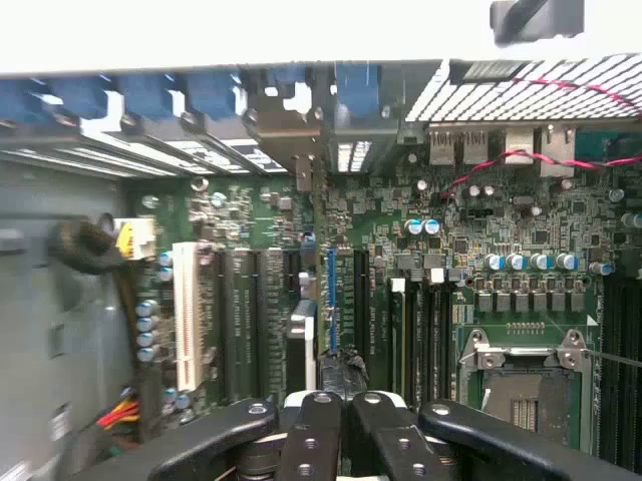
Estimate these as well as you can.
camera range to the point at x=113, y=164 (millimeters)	179
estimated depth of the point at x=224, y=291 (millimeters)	215
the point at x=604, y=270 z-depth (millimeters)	215
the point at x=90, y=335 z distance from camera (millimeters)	202
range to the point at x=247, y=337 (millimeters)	217
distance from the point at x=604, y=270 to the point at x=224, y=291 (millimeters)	209
